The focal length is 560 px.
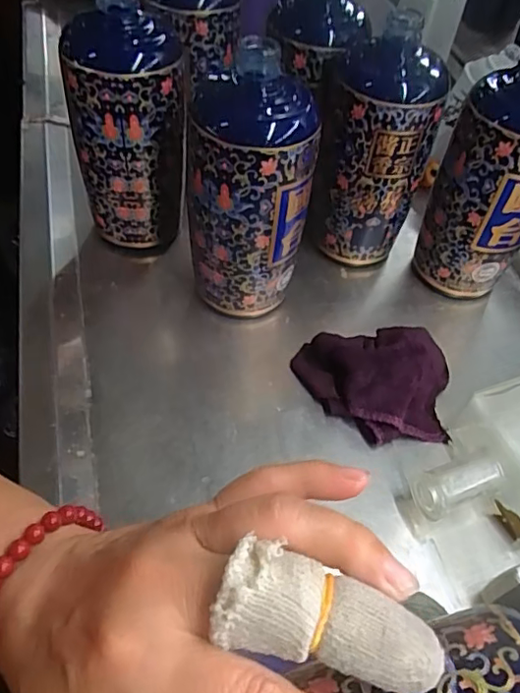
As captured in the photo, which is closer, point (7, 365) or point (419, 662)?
point (419, 662)

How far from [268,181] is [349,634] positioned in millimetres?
258

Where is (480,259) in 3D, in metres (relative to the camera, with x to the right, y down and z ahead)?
(0.173, -0.068, 0.437)

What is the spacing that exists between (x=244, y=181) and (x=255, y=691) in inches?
10.56

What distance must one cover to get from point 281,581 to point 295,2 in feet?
1.40

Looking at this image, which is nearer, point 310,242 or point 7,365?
point 310,242

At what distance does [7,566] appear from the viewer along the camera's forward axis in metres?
0.21

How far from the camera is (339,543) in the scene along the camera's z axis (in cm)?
17.2

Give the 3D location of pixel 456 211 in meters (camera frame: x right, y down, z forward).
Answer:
(0.145, -0.099, 0.412)

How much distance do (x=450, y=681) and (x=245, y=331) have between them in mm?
302

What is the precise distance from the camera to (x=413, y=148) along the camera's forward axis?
0.40 meters

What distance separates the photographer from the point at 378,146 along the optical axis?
0.39 meters

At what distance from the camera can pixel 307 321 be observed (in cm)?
45.7

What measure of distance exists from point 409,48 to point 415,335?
0.632ft

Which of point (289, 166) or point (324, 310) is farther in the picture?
point (324, 310)

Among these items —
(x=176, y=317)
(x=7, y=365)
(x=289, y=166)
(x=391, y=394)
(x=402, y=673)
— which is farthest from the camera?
(x=7, y=365)

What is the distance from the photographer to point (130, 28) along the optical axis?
36.2 centimetres

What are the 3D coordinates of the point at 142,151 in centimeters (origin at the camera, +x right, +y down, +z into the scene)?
(-8.3, -13.7, 40.1)

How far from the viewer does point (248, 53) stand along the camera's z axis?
1.084 ft

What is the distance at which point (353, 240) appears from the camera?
0.46m

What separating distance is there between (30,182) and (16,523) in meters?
0.52

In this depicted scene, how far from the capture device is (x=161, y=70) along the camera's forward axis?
14.55 inches

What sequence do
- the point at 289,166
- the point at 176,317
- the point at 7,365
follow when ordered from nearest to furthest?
the point at 289,166, the point at 176,317, the point at 7,365
